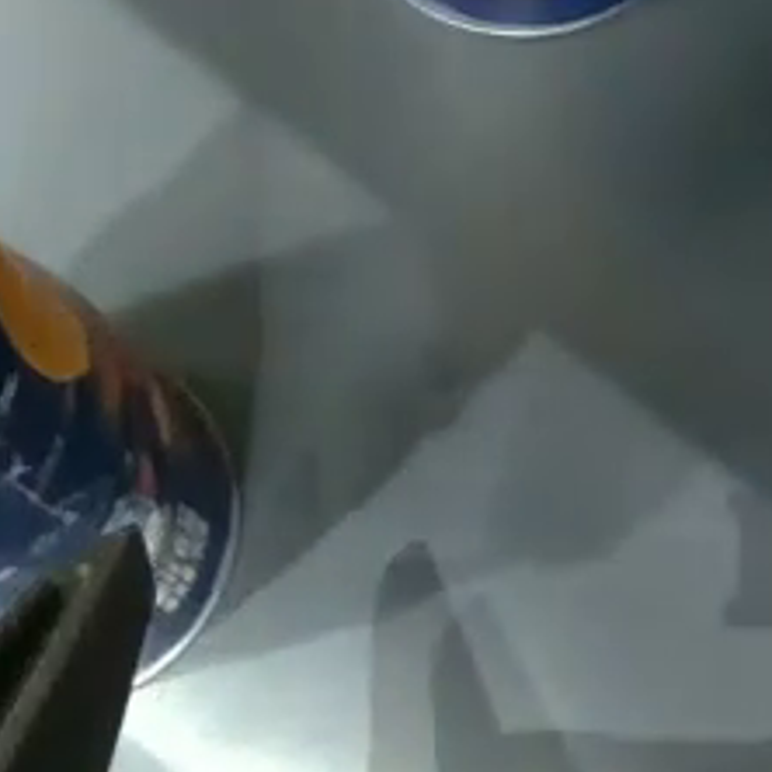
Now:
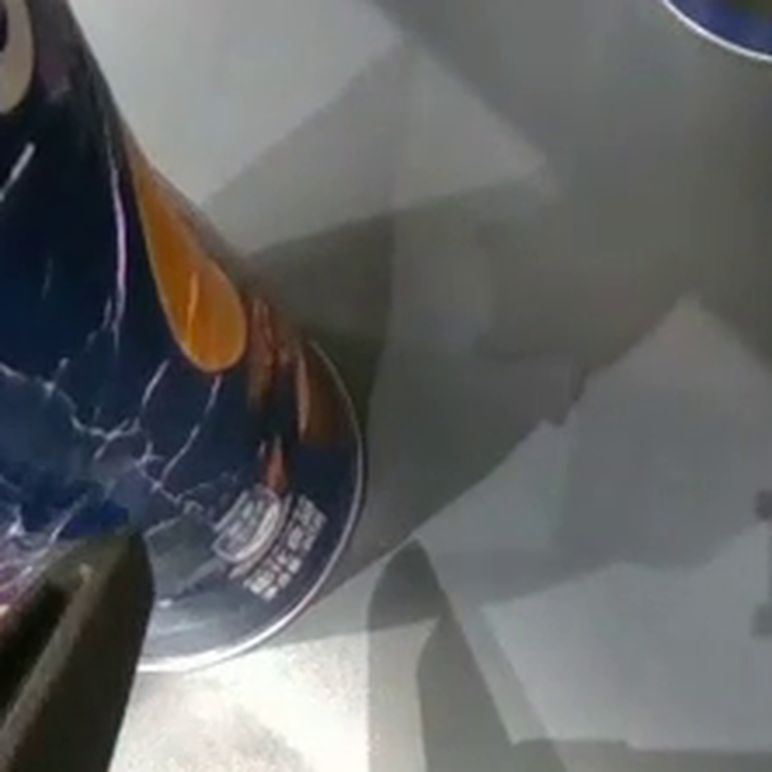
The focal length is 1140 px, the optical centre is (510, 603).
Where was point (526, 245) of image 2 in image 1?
[377, 254]
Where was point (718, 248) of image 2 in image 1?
[554, 241]
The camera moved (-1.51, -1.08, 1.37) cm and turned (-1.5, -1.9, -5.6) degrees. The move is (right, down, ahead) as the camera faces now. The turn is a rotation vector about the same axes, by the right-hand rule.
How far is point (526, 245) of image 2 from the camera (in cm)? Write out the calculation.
Match in image 1: (377, 254)
Lens distortion: small
Corrected for the turn = (377, 254) rotated by (1.5, 1.9, 5.6) degrees = (450, 213)
Shift in x = 450 - 526 = -76 px
Pixels from centre = 450 - 510 = -60 px
Depth = (focal length * move right - pixels from centre * move ahead) / shift = (1140 * (-1.51) - (-60) * 1.37) / (-76) = (-1721.4 - (-82.2)) / (-76) = -1639.2 / (-76) = 21.6 cm
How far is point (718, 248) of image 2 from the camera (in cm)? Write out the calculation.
Match in image 1: (554, 241)
Lens distortion: small
Corrected for the turn = (554, 241) rotated by (1.5, 1.9, 5.6) degrees = (629, 215)
Shift in x = 629 - 718 = -89 px
Pixels from centre = 629 - 510 = 119 px
Depth = (focal length * move right - pixels from centre * move ahead) / shift = (1140 * (-1.51) - 119 * 1.37) / (-89) = (-1721.4 - 163.03) / (-89) = -1884.43 / (-89) = 21.2 cm
